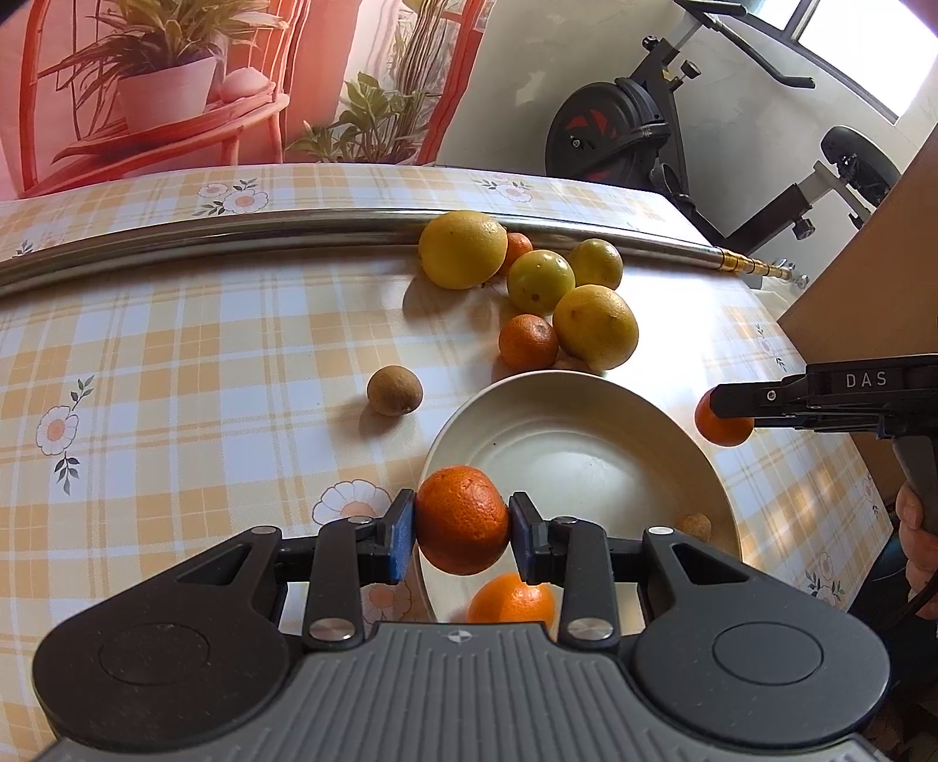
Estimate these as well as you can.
To fit around the large yellow lemon seen at (461, 247), the fingers should spread 5.8 centimeters.
The exercise bike lies at roughly 103.0 centimeters from the camera.
